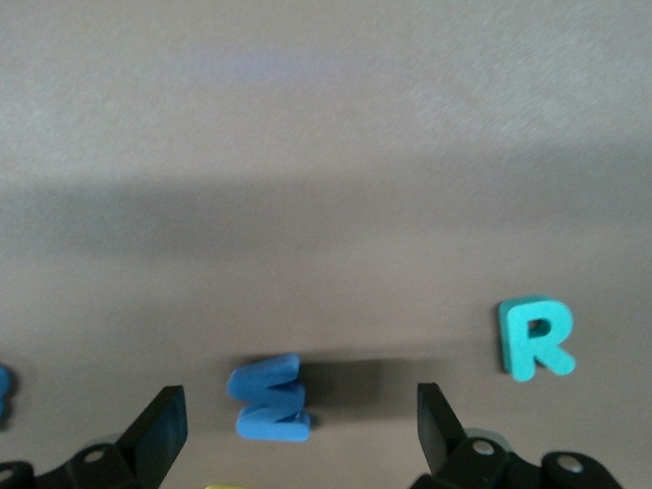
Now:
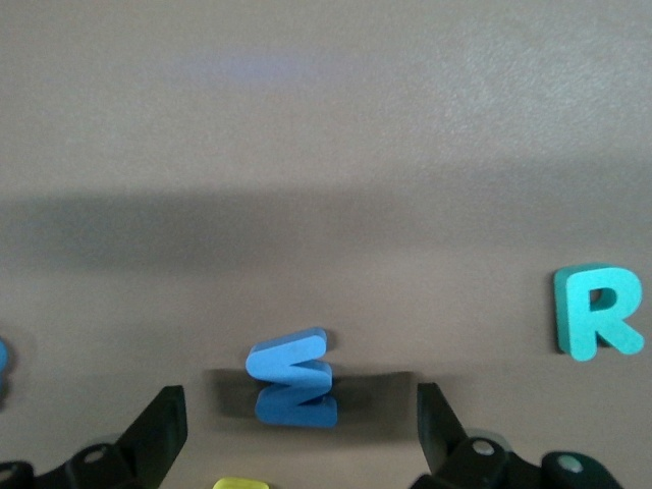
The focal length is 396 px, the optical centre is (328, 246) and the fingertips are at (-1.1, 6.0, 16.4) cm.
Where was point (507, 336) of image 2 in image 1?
[459, 359]
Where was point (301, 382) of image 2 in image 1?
[277, 402]
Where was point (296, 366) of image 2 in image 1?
[273, 388]
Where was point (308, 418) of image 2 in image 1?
[283, 433]
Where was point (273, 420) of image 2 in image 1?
[252, 436]
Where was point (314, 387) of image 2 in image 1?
[289, 406]
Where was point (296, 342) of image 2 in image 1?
[273, 367]
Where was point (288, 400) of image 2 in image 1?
[266, 418]
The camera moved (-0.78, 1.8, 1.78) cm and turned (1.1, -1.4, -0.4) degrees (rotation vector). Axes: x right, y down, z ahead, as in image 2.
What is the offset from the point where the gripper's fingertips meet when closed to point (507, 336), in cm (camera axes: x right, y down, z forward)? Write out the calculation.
In image 1: (459, 359)
Lens distortion: small
With the camera's turn undone = (459, 359) rotated by (-1.1, 1.4, 0.4) degrees = (470, 369)
Parallax in x = 470 - 507 = -37 px
Pixels from centre = 470 - 328 = 142 px
Depth = (focal length × move right - pixels from centre × move ahead) / parallax = (396 × (-0.78) - 142 × 1.78) / (-37) = (-308.88 - 252.76) / (-37) = -561.64 / (-37) = 15.2 cm
Right of the camera = (x - centre x) × depth / focal length = (507 - 328) × 15.2 / 396 = 6.9 cm
Down from the camera = (y - centre y) × depth / focal length = (336 - 246) × 15.2 / 396 = 3.5 cm
Offset = (right, down, depth) - fingertips = (6.9, 3.5, 15.2) - (-1.1, 6.0, 16.4) = (8.0, -2.5, -1.2) cm
Between the fingers? no
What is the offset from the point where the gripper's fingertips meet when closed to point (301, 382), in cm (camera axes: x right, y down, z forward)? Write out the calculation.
In image 1: (277, 402)
Lens distortion: small
With the camera's turn undone = (277, 402) rotated by (-1.1, 1.4, 0.4) degrees = (285, 410)
Parallax in y = 410 - 382 = 28 px
Pixels from centre = 410 - 246 = 164 px
Depth = (focal length × move down - pixels from centre × move ahead) / parallax = (396 × 1.8 - 164 × 1.78) / 28 = (712.8 - 291.92) / 28 = 420.88 / 28 = 15.0 cm
Right of the camera = (x - centre x) × depth / focal length = (301 - 328) × 15.0 / 396 = -1.0 cm
Down from the camera = (y - centre y) × depth / focal length = (382 - 246) × 15.0 / 396 = 5.2 cm
Offset = (right, down, depth) - fingertips = (-1.0, 5.2, 15.0) - (-1.1, 6.0, 16.4) = (0.1, -0.8, -1.4) cm
Between the fingers? yes
